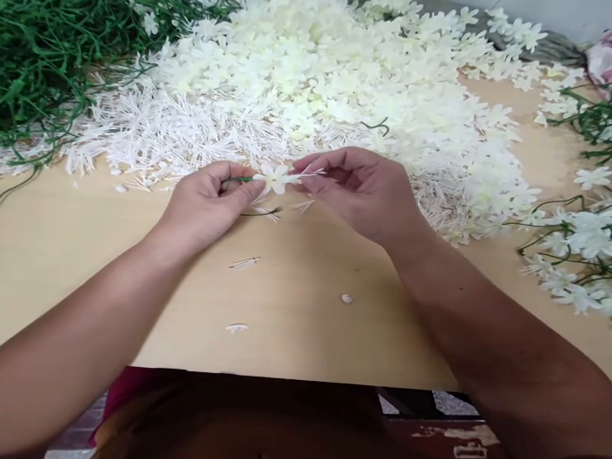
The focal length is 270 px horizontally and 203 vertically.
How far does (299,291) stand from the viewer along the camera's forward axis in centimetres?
25.1

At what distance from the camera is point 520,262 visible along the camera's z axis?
12.97 inches

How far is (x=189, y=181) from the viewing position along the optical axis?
191mm

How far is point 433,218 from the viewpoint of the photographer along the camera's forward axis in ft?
1.019

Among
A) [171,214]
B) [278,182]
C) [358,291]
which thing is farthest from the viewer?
[358,291]

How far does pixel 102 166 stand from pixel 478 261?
40.7 cm

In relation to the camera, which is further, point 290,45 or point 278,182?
point 290,45

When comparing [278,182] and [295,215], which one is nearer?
[278,182]

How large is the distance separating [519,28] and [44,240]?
26.72 inches

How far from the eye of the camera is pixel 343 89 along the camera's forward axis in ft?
1.037

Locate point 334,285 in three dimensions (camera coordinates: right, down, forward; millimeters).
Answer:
(24, 68, 262)

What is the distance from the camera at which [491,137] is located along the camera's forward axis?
371mm

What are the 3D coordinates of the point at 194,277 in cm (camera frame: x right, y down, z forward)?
(-10.0, 5.6, 23.3)

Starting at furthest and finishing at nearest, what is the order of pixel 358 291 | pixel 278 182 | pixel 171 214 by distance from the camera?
pixel 358 291, pixel 278 182, pixel 171 214

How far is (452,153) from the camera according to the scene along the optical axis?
33.8 centimetres

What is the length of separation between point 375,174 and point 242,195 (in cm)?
9.8

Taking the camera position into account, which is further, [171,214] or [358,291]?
[358,291]

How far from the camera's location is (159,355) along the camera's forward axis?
0.206m

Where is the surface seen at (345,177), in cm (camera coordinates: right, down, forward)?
(3.2, -6.1, 24.6)

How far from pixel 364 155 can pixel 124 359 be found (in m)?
0.262

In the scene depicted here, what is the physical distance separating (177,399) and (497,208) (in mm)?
456

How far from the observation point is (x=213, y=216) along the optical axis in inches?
7.26

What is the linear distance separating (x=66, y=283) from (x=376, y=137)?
34.5 centimetres
